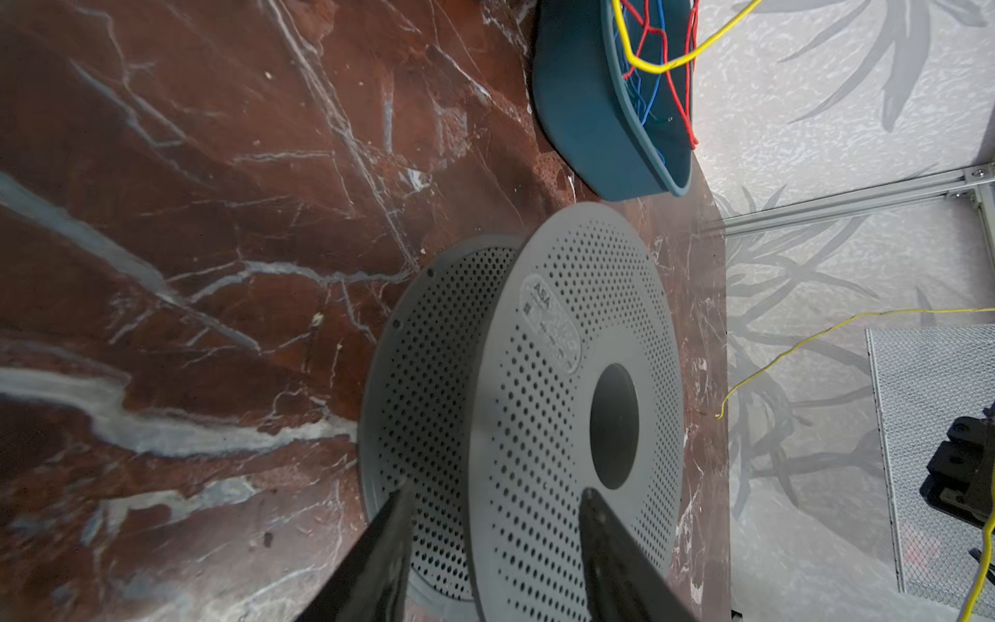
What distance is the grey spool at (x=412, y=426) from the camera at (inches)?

5.9

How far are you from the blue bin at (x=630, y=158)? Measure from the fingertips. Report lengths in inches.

9.1

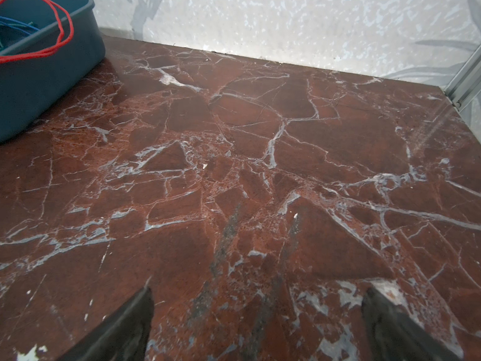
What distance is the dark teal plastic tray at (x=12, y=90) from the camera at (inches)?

7.8

